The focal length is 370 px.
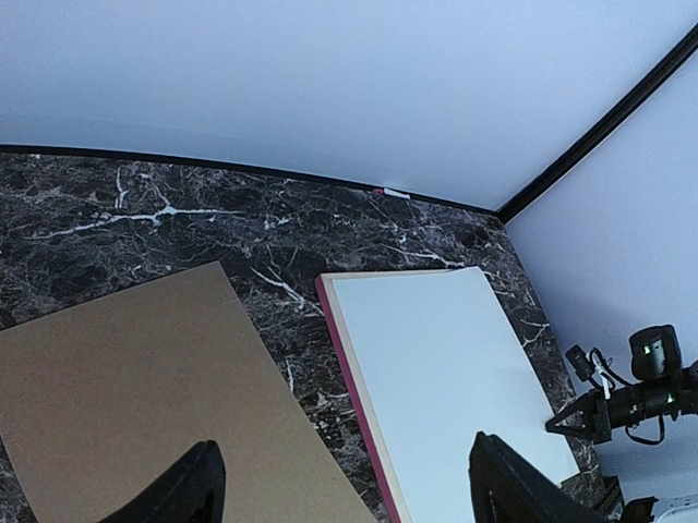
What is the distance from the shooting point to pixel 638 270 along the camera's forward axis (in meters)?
0.622

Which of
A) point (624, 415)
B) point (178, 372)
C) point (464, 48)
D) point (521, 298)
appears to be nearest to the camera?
point (178, 372)

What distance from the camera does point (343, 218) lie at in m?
0.590

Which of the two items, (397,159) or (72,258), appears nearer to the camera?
(72,258)

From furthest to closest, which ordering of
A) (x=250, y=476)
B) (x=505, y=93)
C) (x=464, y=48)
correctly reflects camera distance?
(x=505, y=93)
(x=464, y=48)
(x=250, y=476)

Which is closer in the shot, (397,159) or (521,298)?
(397,159)

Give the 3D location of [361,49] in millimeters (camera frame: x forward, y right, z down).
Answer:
(444, 29, -284)

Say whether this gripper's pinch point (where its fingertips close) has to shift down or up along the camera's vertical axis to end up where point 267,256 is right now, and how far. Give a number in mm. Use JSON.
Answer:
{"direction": "up", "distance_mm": 62}

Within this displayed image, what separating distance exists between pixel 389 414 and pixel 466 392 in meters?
0.149

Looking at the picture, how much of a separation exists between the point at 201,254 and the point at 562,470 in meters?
0.692

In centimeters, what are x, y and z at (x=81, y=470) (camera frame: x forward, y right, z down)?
(24.8, -23.5, 18.9)

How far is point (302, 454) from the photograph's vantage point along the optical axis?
36.1 cm

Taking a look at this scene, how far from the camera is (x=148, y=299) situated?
37.2 centimetres

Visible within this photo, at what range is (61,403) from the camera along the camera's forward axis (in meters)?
0.270

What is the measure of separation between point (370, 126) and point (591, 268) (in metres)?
0.594

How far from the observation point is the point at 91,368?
11.94 inches

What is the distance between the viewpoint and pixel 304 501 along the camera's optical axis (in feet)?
1.090

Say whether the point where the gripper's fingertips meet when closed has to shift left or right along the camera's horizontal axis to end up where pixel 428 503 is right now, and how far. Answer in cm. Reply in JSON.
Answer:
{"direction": "right", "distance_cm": 10.7}

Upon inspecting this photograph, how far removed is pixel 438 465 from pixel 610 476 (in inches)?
22.42

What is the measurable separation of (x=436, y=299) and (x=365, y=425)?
25.6 cm

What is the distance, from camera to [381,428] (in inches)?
16.58

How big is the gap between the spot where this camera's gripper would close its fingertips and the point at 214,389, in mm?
306

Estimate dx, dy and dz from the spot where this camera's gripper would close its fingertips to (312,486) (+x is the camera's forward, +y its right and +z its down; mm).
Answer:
(253, -31, 181)

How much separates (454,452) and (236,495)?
294 millimetres

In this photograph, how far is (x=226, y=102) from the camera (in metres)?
0.461

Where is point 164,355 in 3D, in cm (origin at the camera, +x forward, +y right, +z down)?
(35.0, -18.1, 9.6)

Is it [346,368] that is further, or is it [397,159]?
[397,159]
